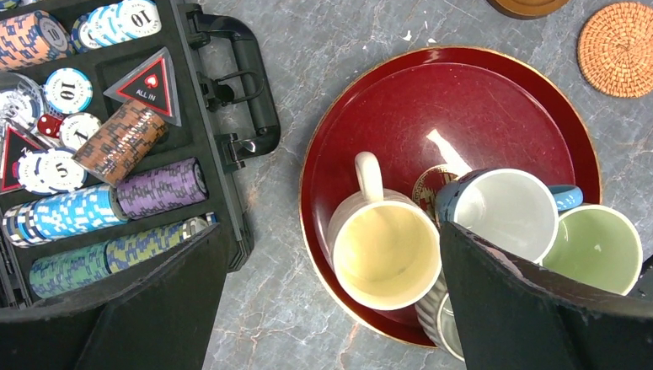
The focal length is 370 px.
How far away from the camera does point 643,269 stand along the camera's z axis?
1.250 feet

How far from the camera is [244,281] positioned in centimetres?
38.9

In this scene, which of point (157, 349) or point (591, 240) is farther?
point (591, 240)

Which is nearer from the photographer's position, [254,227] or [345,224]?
[345,224]

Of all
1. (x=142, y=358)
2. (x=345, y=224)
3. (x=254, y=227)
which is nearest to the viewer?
(x=142, y=358)

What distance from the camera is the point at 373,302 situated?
11.77 inches

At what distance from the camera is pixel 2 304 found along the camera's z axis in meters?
0.34

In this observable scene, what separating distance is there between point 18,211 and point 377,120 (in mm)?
338

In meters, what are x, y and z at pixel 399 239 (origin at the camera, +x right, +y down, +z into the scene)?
(0.076, 0.057, 0.375)

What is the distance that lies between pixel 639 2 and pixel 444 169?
268 mm

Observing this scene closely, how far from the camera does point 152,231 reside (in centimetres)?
32.9

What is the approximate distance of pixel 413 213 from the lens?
31.8 cm

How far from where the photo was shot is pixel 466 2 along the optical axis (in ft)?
1.22

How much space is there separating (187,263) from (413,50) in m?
0.31

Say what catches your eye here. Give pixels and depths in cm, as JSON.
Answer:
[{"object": "red tray", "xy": [479, 99], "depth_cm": 37.2}, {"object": "cream cup", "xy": [386, 252], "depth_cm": 38.0}]

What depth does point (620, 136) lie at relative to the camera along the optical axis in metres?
0.38

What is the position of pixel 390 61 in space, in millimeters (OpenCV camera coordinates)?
(62, -120, 349)

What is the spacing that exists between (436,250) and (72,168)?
323mm
